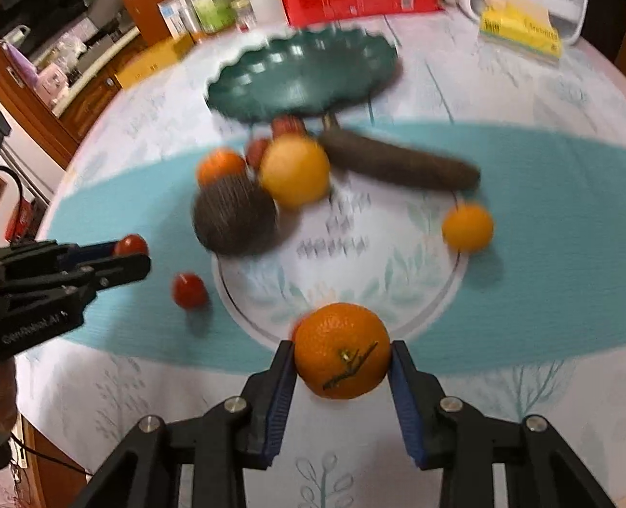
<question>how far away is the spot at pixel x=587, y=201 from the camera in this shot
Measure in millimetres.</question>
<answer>178 millimetres.</answer>
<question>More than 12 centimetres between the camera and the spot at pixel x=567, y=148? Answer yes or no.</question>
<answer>Yes.</answer>
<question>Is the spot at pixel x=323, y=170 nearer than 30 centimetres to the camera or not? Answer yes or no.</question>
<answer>Yes.</answer>
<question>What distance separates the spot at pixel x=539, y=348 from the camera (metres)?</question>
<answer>0.147 metres.</answer>
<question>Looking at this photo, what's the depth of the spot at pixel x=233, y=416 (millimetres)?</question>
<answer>72 millimetres.</answer>
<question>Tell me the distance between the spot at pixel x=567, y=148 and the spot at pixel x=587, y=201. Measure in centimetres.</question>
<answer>7.1 centimetres.</answer>
